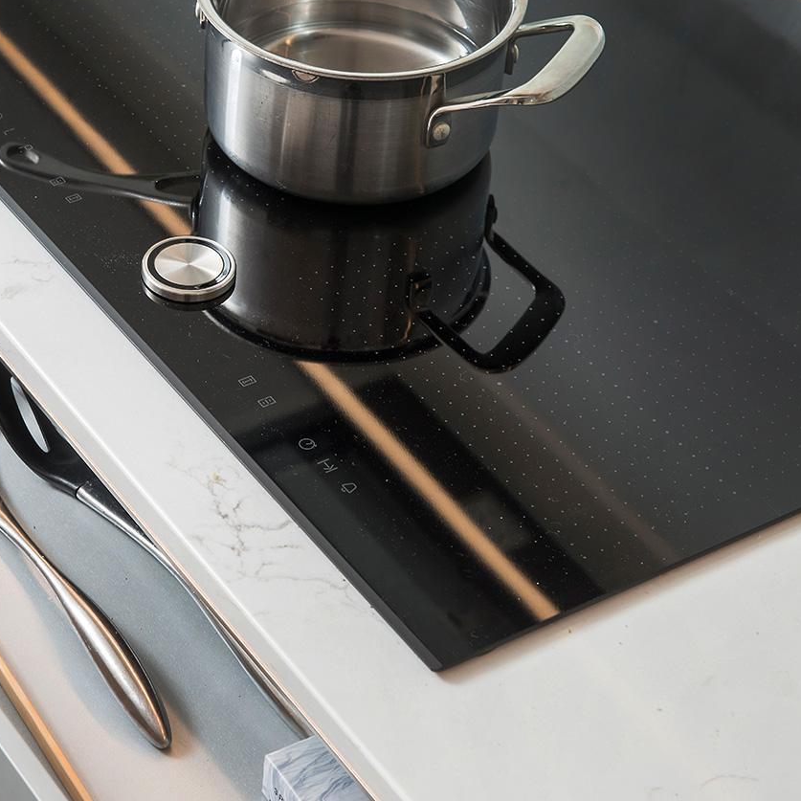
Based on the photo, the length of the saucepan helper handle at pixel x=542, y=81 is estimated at 10.4cm.
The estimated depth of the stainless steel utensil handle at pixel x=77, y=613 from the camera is 113.0cm.
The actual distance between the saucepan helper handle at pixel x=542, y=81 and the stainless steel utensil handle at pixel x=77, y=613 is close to 35.9cm.
